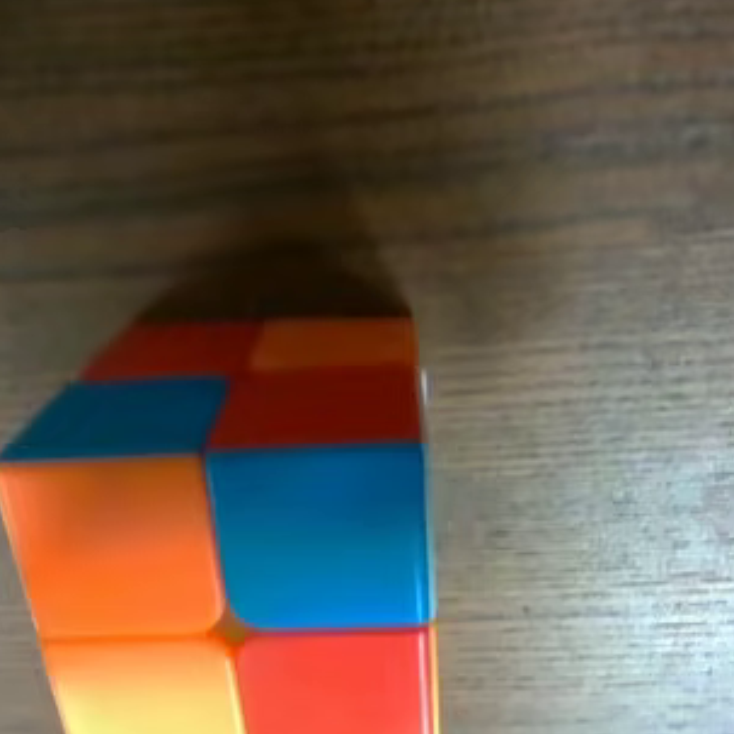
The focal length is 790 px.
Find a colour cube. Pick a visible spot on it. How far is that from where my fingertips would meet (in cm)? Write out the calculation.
Where the fingertips would meet: at (332, 699), depth: about 9.5 cm
Colour cube: at (209, 478), depth: about 8.8 cm
Forward = object depth - fingertip depth = 8.8 - 9.5 = -0.7 cm
Right of the fingertips: about -1.4 cm
Down from the fingertips: about -2.7 cm
Total distance = sqrt(forward^2 + right^2 + down^2) = sqrt((-0.7)^2 + (-1.4)^2 + (-2.7)^2) = 3.1 cm
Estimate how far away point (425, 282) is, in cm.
12.9
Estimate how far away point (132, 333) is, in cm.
13.0
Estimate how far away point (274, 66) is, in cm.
11.8
